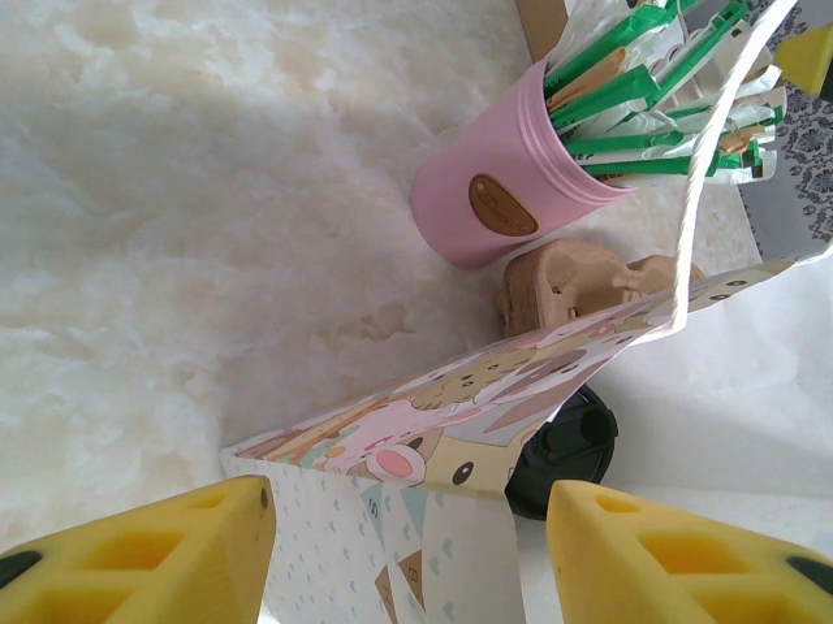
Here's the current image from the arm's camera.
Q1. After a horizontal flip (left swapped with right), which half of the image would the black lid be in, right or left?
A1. left

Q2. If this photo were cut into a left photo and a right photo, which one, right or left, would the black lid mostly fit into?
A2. right

